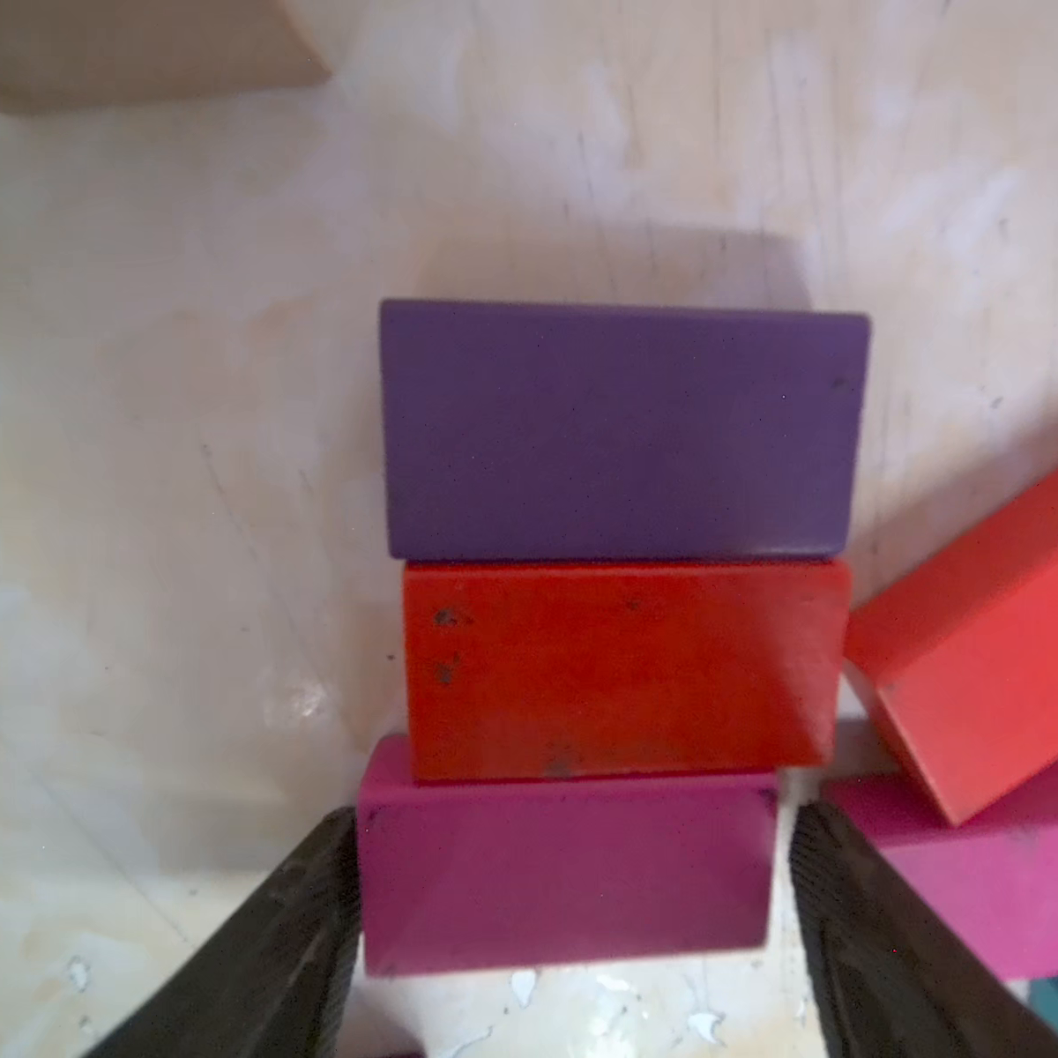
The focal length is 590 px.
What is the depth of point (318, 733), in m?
0.093
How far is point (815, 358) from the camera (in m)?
0.073
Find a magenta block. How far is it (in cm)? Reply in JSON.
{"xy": [563, 871], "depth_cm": 8.5}
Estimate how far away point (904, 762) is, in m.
0.094
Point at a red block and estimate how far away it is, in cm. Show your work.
Pixel: (622, 668)
Opposite edges: (407, 675), (840, 669)
Size in pixels = sqrt((840 - 407)^2 + (675 - 669)^2) = 433 px
True size: about 5.9 cm
Distance = focal length * true size / size in pixels = 590 * 5.9 / 433 = 8.0 cm
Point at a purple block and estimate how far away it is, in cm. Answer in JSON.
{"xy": [622, 430], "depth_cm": 7.4}
